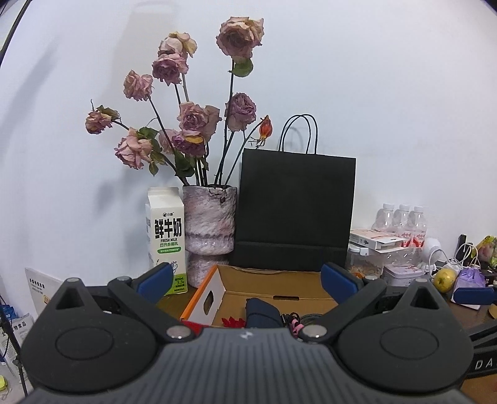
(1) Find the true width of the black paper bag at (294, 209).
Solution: Around 25.0 cm, I'd say.
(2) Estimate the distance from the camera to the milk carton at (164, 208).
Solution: Roughly 44.3 cm.
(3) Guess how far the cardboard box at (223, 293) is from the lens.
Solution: I'd say 48.5 cm.
